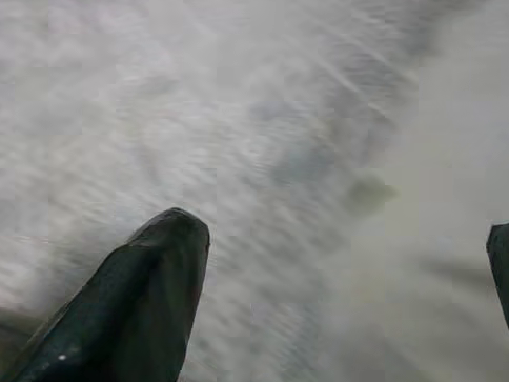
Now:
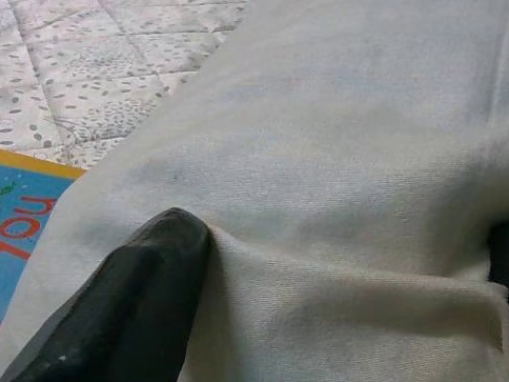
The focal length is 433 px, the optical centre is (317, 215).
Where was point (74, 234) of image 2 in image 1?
[418, 255]
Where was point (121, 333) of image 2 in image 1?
on the gripper
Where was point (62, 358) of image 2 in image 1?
on the gripper
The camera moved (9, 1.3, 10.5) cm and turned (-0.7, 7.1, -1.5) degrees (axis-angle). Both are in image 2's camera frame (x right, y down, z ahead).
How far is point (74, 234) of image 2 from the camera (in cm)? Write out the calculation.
Match in image 1: (418, 255)
Lens distortion: small
With the camera's turn undone = (418, 255) rotated by (0.7, -7.1, 1.5) degrees = (362, 251)
Shift in x = 362 - 74 = 288 px
Pixels from centre = 362 - 317 = 45 px
Depth = (focal length × move right - pixels from centre × move ahead) / shift = (433 × 9 - 45 × 10.5) / 288 = (3897 - 472.5) / 288 = 3424.5 / 288 = 11.9 cm
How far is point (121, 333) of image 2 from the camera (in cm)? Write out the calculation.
Match in image 1: it moves with the camera, so can't triangulate
Estimated depth ≈ 6.0 cm
